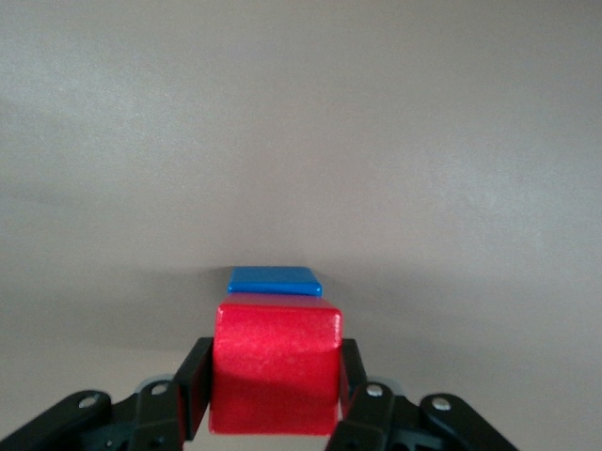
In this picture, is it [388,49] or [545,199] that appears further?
[545,199]

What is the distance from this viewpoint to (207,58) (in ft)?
0.73

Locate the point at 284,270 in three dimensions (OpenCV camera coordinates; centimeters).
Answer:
(-1.2, 2.7, 22.5)

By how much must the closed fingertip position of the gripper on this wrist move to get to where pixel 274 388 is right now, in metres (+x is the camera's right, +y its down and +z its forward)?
(-0.001, 0.005, -0.017)

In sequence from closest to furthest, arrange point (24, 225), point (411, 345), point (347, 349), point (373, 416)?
point (373, 416) < point (347, 349) < point (24, 225) < point (411, 345)

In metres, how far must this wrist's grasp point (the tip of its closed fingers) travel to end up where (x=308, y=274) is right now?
0.06

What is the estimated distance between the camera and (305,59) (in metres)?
0.23

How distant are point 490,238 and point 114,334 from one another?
0.851 ft

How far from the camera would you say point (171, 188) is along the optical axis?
22.5cm

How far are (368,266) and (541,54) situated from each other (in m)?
0.19

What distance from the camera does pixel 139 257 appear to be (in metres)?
0.23

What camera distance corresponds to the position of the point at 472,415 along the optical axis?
102mm

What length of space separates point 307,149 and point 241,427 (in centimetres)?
16.0

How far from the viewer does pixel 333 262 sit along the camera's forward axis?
242 millimetres

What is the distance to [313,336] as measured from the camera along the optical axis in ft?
0.49

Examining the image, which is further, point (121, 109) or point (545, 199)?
point (545, 199)

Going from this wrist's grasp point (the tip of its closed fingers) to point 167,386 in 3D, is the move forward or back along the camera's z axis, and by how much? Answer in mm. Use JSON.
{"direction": "back", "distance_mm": 47}

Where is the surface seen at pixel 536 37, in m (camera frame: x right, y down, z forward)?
(0.161, -0.131, 0.248)

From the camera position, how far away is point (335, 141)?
236 millimetres

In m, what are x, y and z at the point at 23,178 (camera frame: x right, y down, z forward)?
(-0.165, -0.029, 0.213)

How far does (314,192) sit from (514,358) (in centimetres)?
19.2

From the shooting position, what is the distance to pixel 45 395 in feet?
0.74

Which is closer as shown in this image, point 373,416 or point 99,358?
point 373,416

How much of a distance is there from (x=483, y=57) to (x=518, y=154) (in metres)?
0.07

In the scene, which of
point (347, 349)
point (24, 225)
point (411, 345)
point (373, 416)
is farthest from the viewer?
point (411, 345)

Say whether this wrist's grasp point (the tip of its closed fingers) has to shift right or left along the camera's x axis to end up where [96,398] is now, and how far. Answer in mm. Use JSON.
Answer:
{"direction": "left", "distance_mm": 51}

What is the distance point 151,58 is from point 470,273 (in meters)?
0.25
